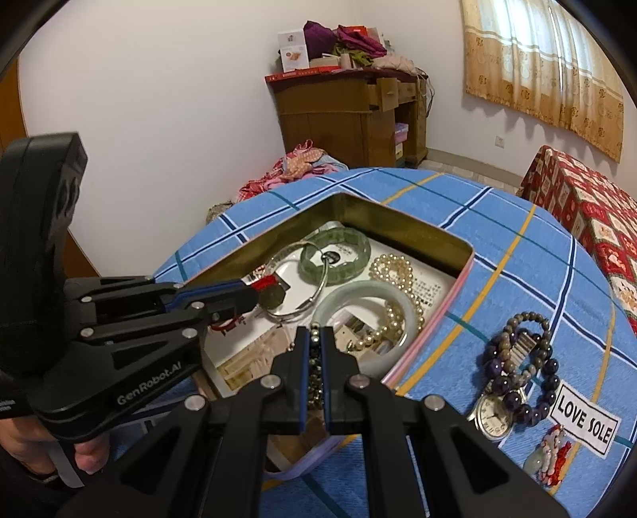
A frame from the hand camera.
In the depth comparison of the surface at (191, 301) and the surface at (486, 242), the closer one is the surface at (191, 301).
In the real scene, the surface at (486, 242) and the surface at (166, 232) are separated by 118.4 cm, point to point.
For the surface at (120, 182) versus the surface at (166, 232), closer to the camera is the surface at (120, 182).
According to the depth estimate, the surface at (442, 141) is 167.1 cm from the camera.
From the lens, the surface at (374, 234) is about 23.4 cm away.
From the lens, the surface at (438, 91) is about 136.5 cm away.
